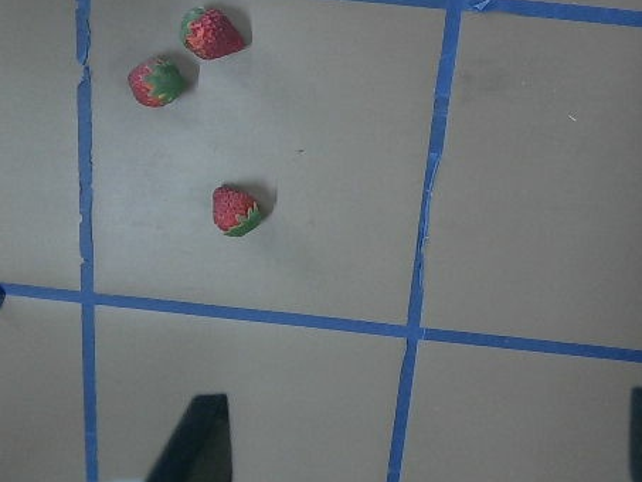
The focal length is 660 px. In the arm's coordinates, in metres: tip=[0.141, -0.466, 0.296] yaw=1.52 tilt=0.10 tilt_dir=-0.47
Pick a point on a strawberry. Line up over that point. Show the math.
Strawberry: at (209, 33)
Spot straight below the gripper: (415, 169)
Error right in the picture ≈ -0.126 m
Error up in the picture ≈ 0.095 m
Picture right, in the arm's axes = (cos(yaw), sin(yaw)) = (cos(1.52), sin(1.52)) = (0.051, 0.999)
Picture up, in the arm's axes = (-sin(yaw), cos(yaw)) = (-0.999, 0.051)
Move = error right · picture right + error up · picture up = -0.126 · (0.051, 0.999) + 0.095 · (-0.999, 0.051) = (-0.101, -0.121) m
Goal = tip + move = (0.141, -0.466) + (-0.101, -0.121) = (0.040, -0.587) m
Distance to move = √((-0.101)² + (-0.121)²) = 0.158 m
Lined up to begin with (within 0.02 m)? 0.158 ≥ 0.02, so no
